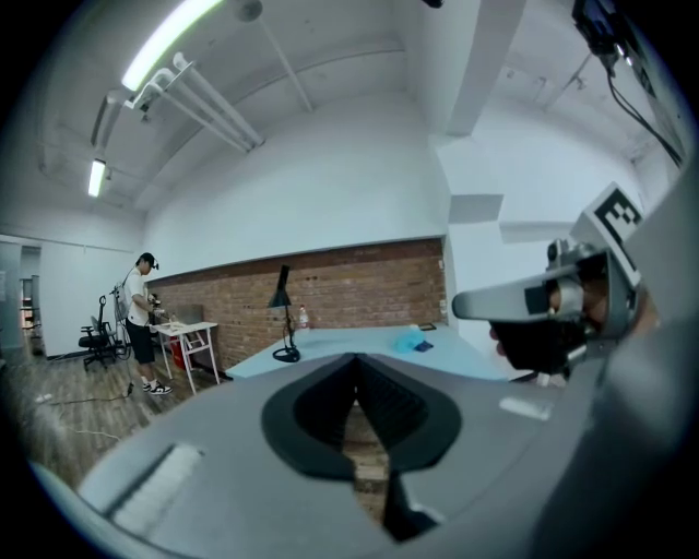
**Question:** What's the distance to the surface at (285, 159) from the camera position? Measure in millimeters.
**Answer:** 1331 mm

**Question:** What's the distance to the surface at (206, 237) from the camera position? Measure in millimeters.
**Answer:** 1517 mm

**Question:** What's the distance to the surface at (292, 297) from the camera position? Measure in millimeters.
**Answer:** 1425 mm

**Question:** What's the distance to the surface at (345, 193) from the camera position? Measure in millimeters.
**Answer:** 1206 mm

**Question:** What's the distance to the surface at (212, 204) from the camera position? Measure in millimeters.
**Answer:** 1521 mm

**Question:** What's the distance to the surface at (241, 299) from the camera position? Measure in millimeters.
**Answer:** 1549 mm

